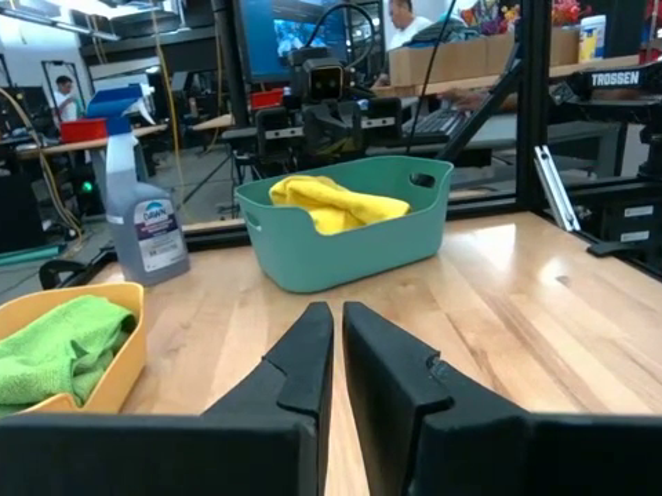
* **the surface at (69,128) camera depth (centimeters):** 479.6
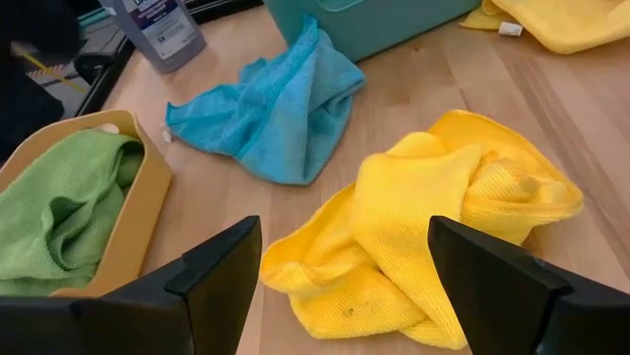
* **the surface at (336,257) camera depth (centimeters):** 23.4
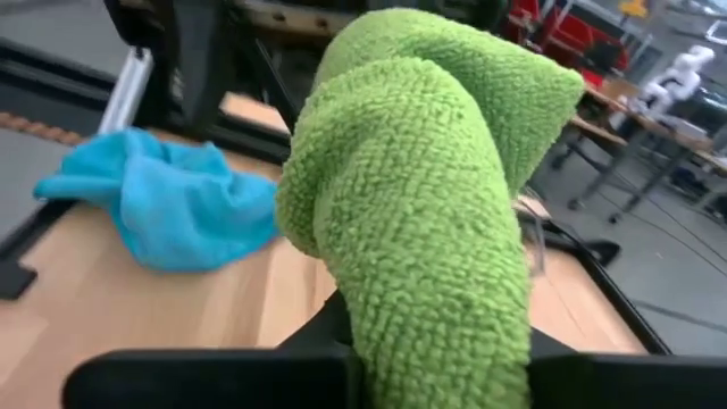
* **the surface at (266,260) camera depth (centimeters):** 36.6
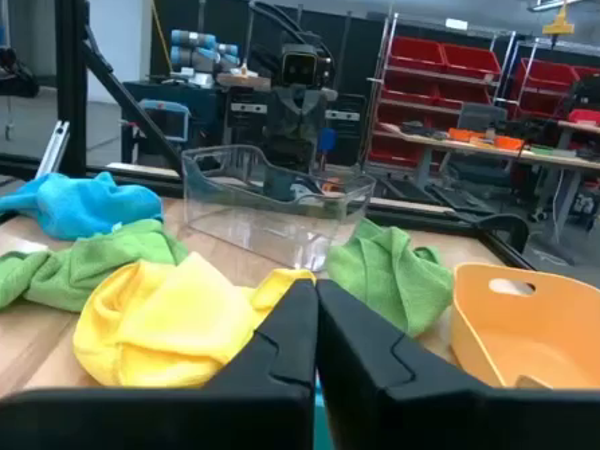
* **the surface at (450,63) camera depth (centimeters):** 399.0
